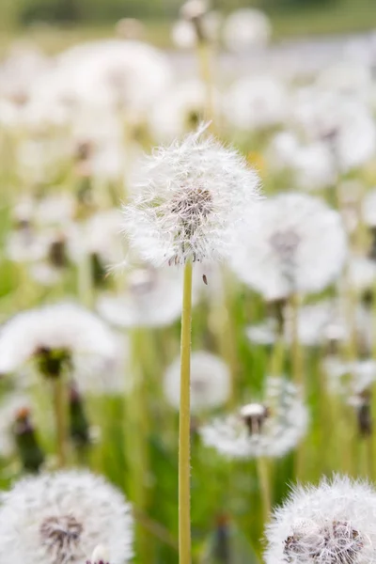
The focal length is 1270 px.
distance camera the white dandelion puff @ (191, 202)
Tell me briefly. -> It's 378 mm away.
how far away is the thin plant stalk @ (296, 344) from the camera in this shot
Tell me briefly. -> Around 534 mm.
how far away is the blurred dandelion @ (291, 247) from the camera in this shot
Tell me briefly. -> 557 mm, roughly.
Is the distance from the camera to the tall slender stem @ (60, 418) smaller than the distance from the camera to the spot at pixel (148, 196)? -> No
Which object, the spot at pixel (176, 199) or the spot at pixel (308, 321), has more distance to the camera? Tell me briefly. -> The spot at pixel (308, 321), by depth.
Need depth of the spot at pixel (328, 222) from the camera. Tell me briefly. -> Maybe 556 mm.
